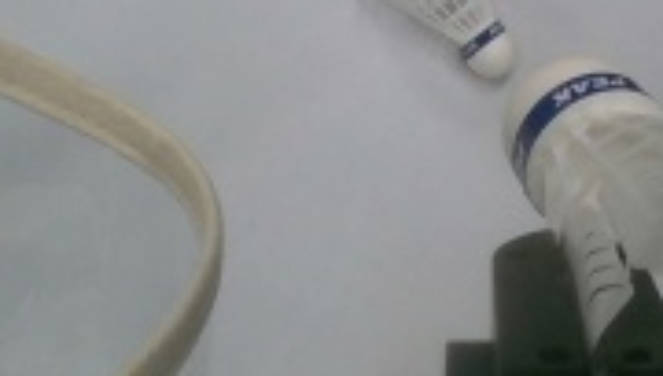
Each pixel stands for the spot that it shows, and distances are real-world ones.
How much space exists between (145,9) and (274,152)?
9.0 cm

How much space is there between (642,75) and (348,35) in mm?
166

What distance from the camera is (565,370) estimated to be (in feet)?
0.26

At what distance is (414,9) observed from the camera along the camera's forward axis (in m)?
0.40

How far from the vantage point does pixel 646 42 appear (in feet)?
1.45

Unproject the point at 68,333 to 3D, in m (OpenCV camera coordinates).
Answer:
(-0.098, 0.056, 0.324)

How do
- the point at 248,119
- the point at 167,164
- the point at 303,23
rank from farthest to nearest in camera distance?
1. the point at 303,23
2. the point at 248,119
3. the point at 167,164

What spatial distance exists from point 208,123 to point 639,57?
240 millimetres

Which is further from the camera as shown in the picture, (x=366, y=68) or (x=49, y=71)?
(x=366, y=68)

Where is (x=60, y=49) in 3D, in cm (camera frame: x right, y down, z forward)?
(-11.3, -5.8, 37.7)

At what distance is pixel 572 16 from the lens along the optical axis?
0.44 m

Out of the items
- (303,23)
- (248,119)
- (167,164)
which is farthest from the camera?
(303,23)

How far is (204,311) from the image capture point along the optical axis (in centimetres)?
15.2

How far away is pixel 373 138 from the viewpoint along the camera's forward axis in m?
0.38

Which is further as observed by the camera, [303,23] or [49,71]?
[303,23]

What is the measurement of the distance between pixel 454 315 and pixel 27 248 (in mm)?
174

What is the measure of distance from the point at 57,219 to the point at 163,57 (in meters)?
0.09

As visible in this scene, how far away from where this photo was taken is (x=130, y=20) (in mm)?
389

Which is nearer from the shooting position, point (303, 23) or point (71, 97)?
point (71, 97)

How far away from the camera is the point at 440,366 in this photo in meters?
0.34

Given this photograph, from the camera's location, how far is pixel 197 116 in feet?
1.23

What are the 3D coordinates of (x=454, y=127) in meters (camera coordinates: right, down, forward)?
(0.062, -0.030, 0.395)

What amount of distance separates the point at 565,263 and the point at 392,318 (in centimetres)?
24.4
